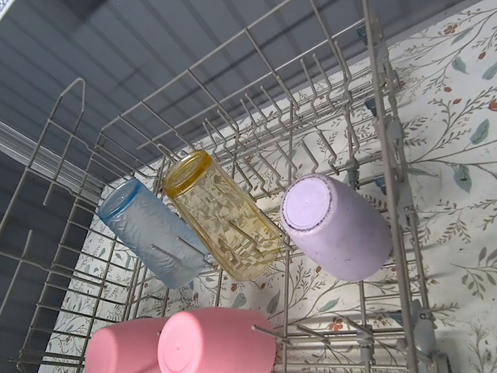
**In the real world, how wide is the lavender cup? Reply in plain English.**
6.4 cm

**What's the real length of the lavender cup, longest dimension? Reply in plain English.**
Around 11.2 cm long.

**Camera distance of the lavender cup? Reply in plain English.**
23.8 cm.

